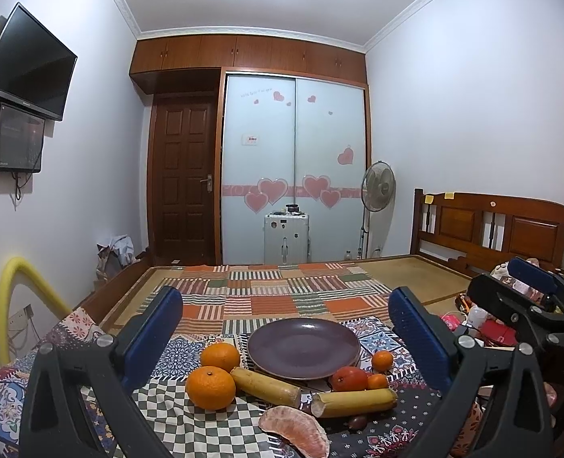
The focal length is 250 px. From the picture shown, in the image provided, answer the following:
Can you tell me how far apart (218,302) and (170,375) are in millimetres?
697

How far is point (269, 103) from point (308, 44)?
2.865 feet

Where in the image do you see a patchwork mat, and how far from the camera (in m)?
(282, 292), 1.139 m

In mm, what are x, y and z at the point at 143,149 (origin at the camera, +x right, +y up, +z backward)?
(-1683, 943, -2547)

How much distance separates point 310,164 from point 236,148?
0.729 metres

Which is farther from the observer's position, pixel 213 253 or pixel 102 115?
pixel 213 253

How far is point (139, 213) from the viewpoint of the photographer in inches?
104.18

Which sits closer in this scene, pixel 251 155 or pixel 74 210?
pixel 74 210

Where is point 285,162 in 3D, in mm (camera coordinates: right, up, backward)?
(30, 636, -2302)

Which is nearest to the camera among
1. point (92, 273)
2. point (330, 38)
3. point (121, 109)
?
point (92, 273)

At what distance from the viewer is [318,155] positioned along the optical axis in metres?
2.336

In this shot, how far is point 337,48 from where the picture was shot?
7.158 feet

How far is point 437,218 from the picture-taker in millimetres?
1504

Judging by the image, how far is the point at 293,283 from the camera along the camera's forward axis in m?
1.250

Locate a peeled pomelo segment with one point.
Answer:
(296, 433)

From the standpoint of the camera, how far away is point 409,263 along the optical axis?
1550 millimetres

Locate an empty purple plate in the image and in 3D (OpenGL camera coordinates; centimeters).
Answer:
(304, 347), at (3.9, -21.6, -41.1)

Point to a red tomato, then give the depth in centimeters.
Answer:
(349,378), 27.9 centimeters

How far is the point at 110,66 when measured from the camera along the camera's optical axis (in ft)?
4.603

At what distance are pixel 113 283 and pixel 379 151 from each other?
7.947 ft

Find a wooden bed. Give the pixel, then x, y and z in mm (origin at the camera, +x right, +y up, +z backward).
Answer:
(499,232), at (1238, -37, -1005)

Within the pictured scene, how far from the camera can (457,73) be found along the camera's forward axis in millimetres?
1105

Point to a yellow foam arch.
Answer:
(3, 307)
